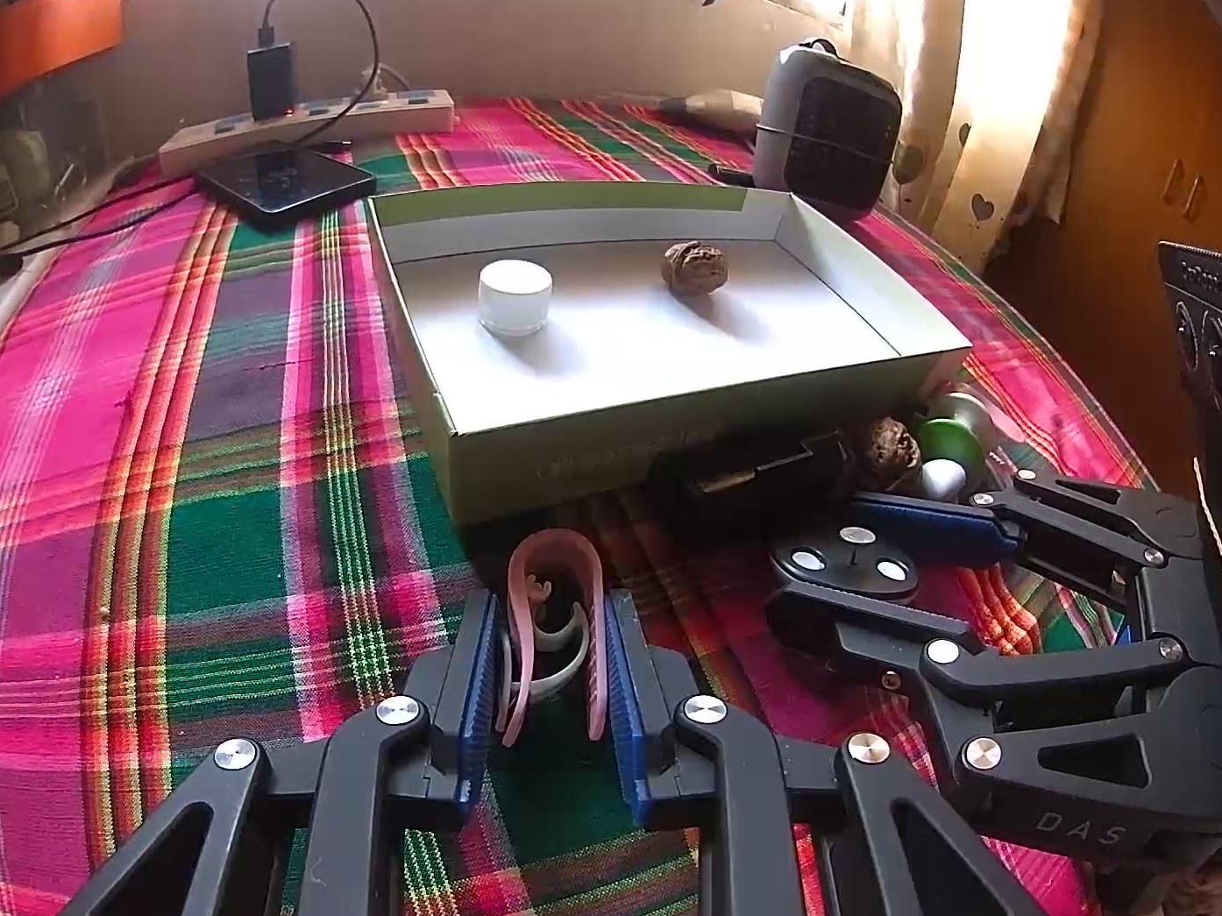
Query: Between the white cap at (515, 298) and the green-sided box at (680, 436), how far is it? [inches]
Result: about 3.2 in
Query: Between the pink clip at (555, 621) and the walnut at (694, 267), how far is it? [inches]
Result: about 6.5 in
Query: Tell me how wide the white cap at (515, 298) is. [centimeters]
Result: about 2.6 cm
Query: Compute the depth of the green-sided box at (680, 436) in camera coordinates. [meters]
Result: about 0.145 m
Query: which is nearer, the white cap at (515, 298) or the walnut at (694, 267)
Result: the white cap
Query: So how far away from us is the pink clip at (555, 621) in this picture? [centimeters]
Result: about 12.2 cm
